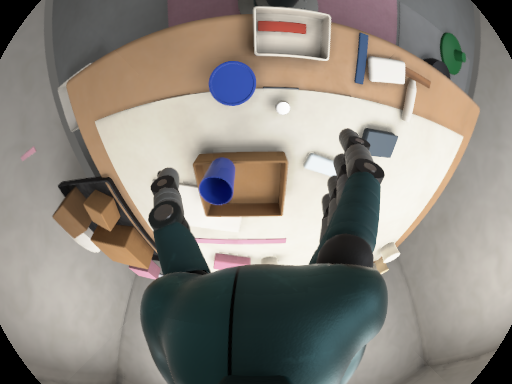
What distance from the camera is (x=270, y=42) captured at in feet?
1.04

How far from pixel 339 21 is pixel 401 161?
38.28 inches

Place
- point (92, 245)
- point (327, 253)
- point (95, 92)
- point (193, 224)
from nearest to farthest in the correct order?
point (327, 253), point (95, 92), point (193, 224), point (92, 245)

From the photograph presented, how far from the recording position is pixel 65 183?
1.918ft

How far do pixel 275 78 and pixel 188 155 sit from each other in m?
0.36

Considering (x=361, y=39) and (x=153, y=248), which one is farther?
(x=153, y=248)

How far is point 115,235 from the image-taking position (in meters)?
0.81

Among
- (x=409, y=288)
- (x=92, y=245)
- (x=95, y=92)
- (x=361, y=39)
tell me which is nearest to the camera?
(x=361, y=39)

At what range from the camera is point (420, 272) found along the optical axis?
1.70m

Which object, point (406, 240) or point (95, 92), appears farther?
point (406, 240)

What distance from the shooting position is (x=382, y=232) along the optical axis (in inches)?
35.52

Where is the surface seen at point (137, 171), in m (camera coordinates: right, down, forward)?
(-0.470, -0.081, 0.576)

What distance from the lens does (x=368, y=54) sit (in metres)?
0.31

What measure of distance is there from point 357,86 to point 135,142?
2.430ft

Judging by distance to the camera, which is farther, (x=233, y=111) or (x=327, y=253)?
(x=233, y=111)

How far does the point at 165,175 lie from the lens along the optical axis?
127 millimetres

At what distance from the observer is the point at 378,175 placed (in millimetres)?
68

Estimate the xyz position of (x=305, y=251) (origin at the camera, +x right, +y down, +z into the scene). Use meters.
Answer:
(0.302, 0.363, 0.990)

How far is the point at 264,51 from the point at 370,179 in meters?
0.44

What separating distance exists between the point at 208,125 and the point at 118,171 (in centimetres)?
46.5

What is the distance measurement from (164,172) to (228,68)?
301 mm

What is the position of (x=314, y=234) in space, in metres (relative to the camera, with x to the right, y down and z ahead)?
(0.308, 0.224, 0.862)

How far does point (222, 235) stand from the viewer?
857 mm
